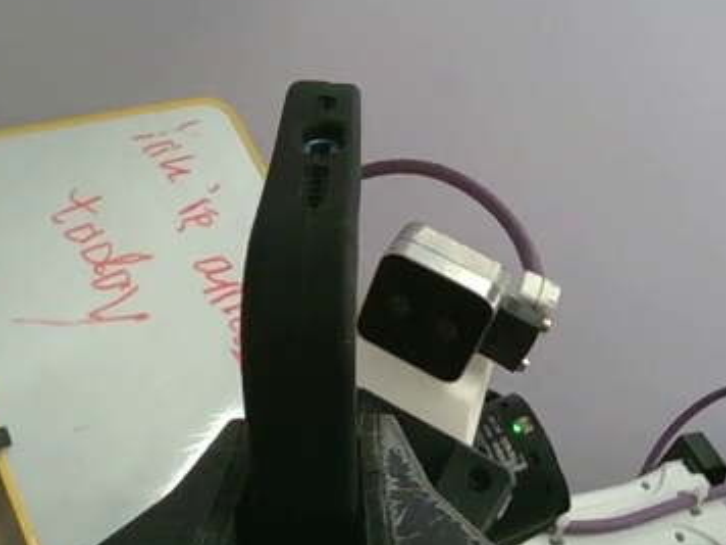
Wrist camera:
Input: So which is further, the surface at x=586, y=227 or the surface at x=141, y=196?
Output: The surface at x=586, y=227.
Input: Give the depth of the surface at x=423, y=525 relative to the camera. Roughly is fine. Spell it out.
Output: Nine centimetres.
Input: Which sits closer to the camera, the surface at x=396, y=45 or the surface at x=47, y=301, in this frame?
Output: The surface at x=47, y=301.
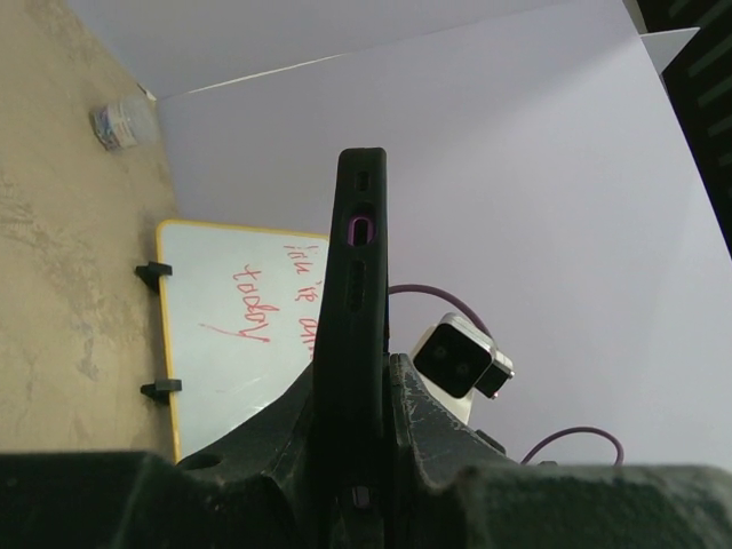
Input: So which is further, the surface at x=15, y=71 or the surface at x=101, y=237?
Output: The surface at x=101, y=237.
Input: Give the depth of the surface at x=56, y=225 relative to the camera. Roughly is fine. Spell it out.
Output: Forty-seven centimetres.
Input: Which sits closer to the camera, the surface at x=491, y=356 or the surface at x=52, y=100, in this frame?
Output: The surface at x=491, y=356.
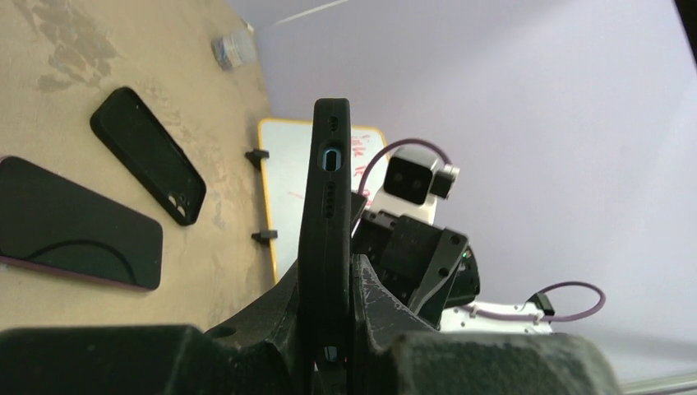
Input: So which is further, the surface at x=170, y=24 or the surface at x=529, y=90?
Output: The surface at x=529, y=90.
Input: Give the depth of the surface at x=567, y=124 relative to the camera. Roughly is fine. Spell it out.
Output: Seventy-eight centimetres.
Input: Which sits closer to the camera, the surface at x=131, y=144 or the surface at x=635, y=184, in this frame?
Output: The surface at x=131, y=144.
